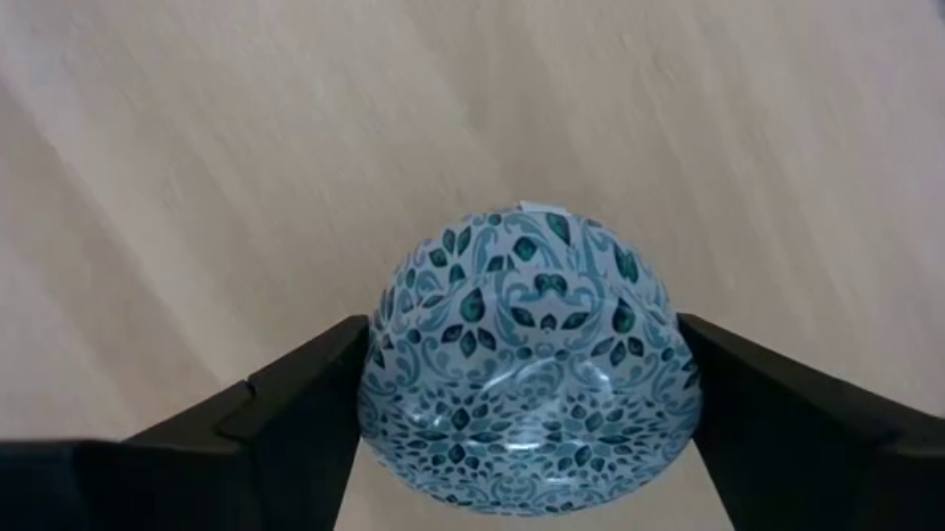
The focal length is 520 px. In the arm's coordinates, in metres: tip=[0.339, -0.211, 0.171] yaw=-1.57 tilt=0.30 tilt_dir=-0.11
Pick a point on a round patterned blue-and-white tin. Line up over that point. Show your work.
Round patterned blue-and-white tin: at (525, 360)
Going straight down, the gripper lands at: (517, 334)
Gap right in the image ≈ -0.002 m
Gap up in the image ≈ 0.002 m
Image right, in the arm's axes = (cos(yaw), sin(yaw)) = (cos(-1.57), sin(-1.57)) = (0.001, -1.000)
Image up, in the arm's axes = (-sin(yaw), cos(yaw)) = (1.000, 0.001)
Move = gap right * image right + gap up * image up = -0.002 * (0.001, -1.000) + 0.002 * (1.000, 0.001) = (0.002, 0.002) m
New position = tip + move = (0.339, -0.211) + (0.002, 0.002) = (0.341, -0.209) m
Distance to move = sqrt(0.002^2 + 0.002^2) = 0.003 m
Already lined up (within 0.02 m)? 0.003 < 0.02, so yes
